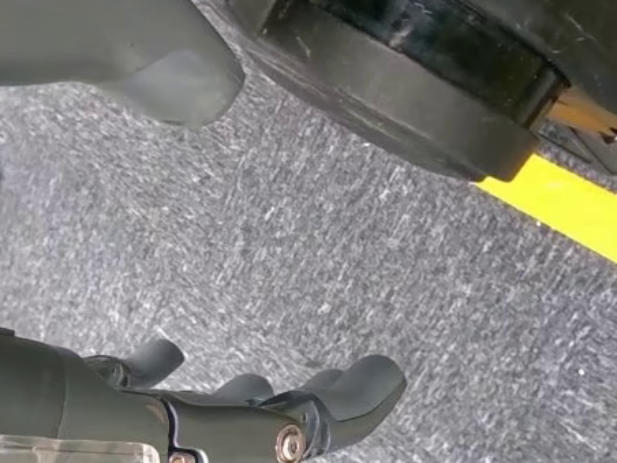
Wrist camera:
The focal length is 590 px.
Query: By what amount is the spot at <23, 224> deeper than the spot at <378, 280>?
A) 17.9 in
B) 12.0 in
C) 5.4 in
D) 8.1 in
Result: B) 12.0 in
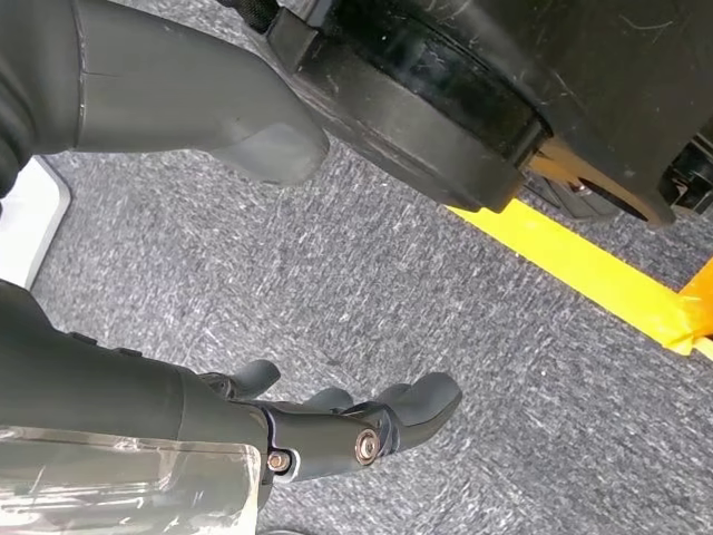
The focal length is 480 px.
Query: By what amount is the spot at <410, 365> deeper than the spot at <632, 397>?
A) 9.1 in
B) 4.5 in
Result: B) 4.5 in
